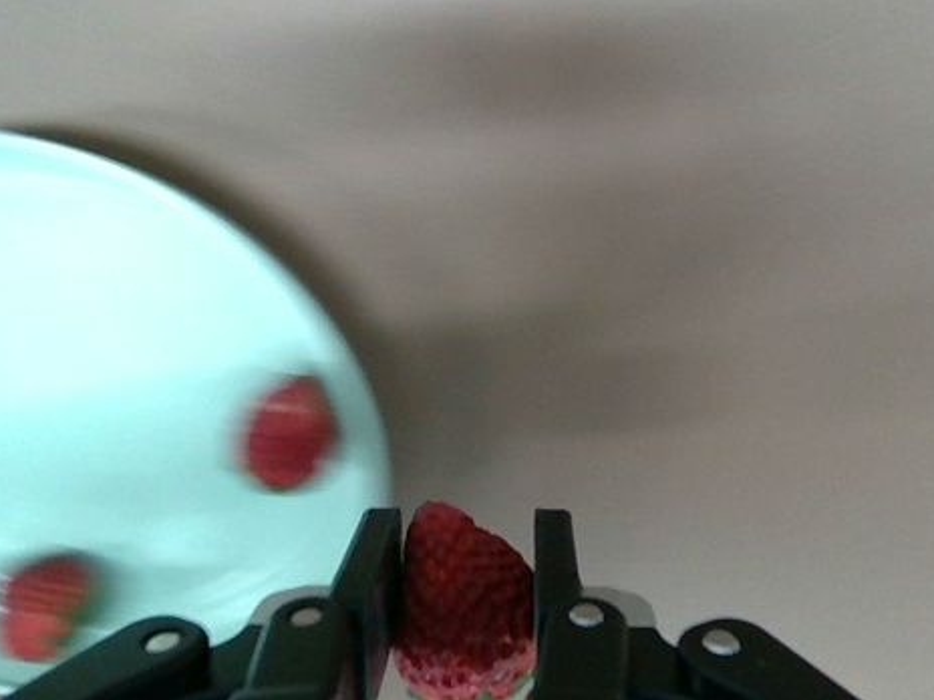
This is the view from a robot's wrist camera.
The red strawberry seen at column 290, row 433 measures 2.3 centimetres across.
